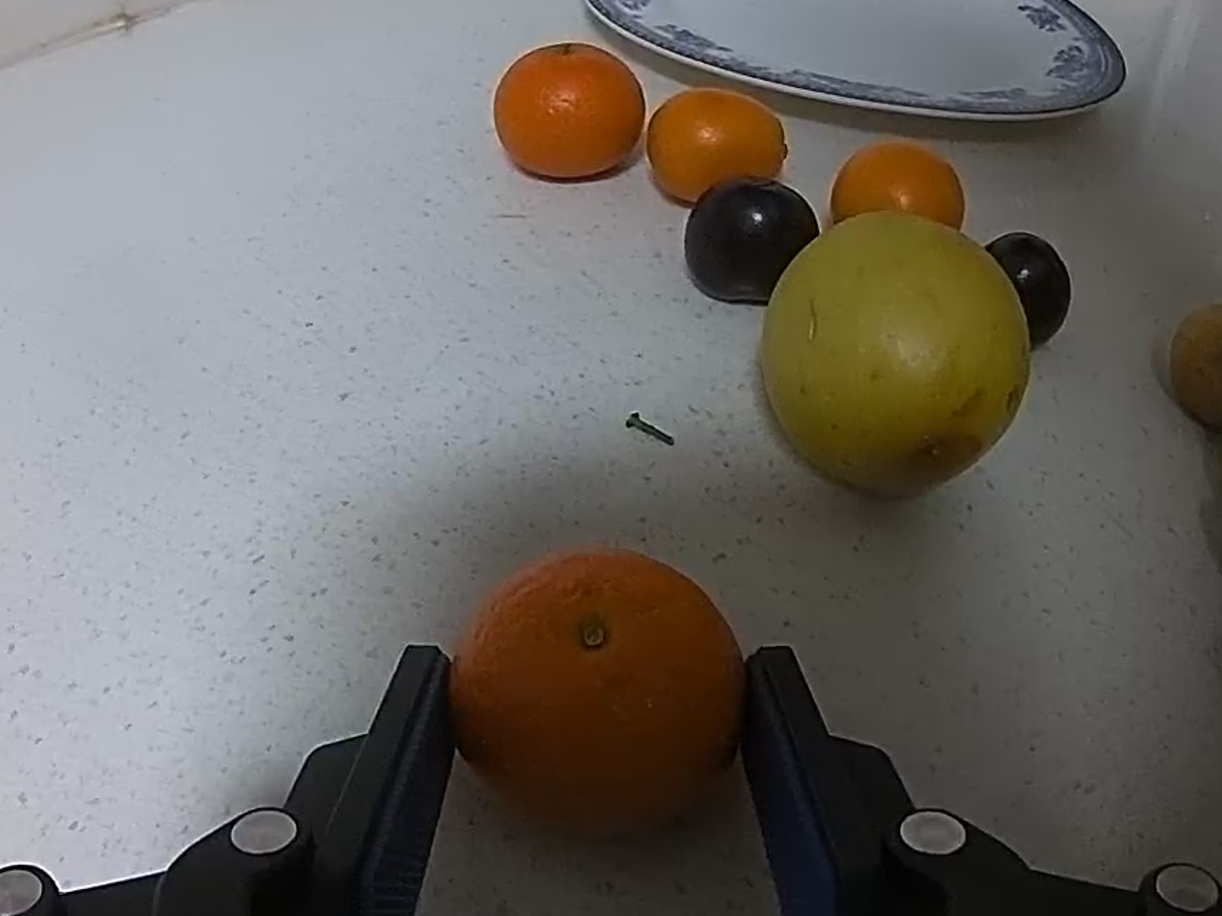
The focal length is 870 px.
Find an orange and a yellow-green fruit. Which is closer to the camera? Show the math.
Orange: at (593, 677), depth ≈ 9.5 cm
Yellow-green fruit: at (894, 325), depth ≈ 12.9 cm
Compare the depths: 9.5 < 12.9
Closer to the camera: orange
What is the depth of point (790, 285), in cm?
14.2
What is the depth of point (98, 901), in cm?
6.6
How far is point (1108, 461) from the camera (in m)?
0.160
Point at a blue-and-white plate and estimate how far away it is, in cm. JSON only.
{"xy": [831, 10], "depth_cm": 30.9}
